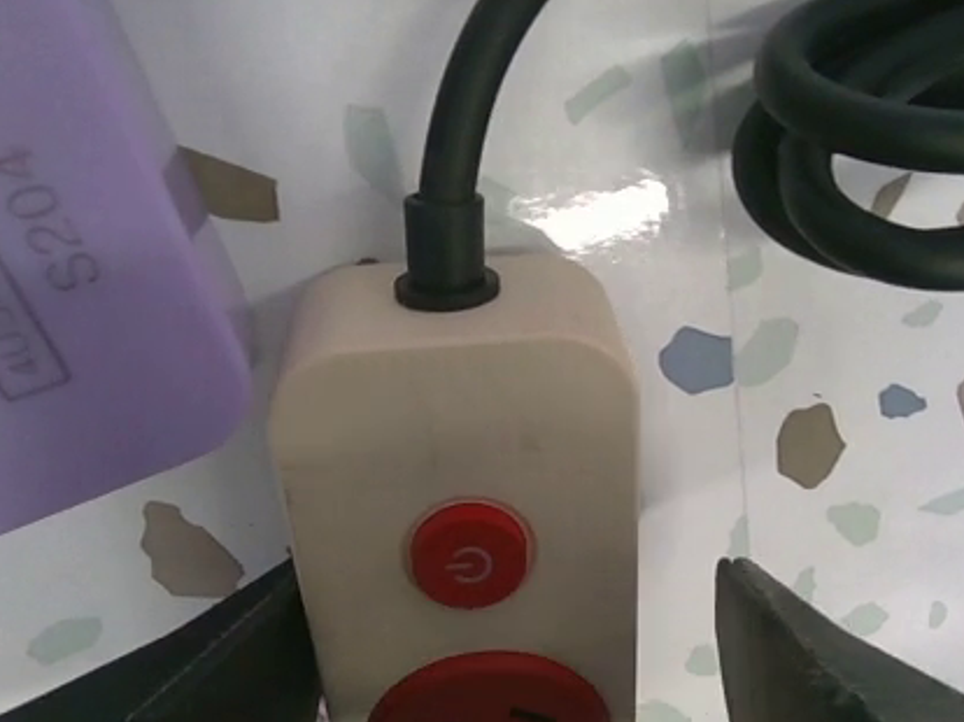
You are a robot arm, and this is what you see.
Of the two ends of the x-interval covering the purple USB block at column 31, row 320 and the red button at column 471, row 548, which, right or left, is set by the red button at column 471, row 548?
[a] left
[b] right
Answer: b
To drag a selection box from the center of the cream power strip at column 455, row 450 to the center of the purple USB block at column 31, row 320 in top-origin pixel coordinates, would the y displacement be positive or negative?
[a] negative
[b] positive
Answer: a
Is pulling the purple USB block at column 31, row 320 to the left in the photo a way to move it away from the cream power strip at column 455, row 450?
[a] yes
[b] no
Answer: a
